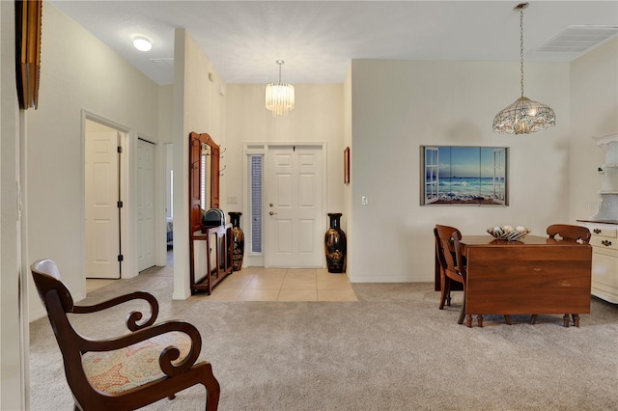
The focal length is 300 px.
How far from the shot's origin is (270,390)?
172 cm

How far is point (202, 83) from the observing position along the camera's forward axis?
3.82 meters

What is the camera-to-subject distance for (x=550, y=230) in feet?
9.61

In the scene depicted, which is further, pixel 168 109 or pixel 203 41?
pixel 168 109

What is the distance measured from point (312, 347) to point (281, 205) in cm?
291

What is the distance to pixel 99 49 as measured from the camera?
3.55 m

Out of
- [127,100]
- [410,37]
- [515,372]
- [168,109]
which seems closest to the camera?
[515,372]

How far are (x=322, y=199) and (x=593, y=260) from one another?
11.2 feet

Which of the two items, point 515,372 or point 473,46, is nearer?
point 515,372

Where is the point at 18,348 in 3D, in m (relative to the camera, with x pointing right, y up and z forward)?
(-0.87, -0.43, 0.88)

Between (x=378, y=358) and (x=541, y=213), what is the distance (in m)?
3.53

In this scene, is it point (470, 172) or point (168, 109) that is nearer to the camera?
point (470, 172)

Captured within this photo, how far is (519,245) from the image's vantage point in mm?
2504

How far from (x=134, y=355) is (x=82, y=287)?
8.95 feet

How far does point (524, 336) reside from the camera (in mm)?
2402

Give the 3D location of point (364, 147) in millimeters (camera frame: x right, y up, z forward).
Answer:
(759, 799, 4035)

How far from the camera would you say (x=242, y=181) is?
4.86m

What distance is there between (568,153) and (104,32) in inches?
238

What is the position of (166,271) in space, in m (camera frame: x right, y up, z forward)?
(-2.21, -1.03, 4.59)

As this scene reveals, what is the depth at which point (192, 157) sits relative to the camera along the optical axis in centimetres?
348

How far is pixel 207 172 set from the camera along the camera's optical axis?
159 inches

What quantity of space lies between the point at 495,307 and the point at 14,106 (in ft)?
10.5

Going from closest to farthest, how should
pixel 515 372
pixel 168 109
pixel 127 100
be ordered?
pixel 515 372, pixel 127 100, pixel 168 109
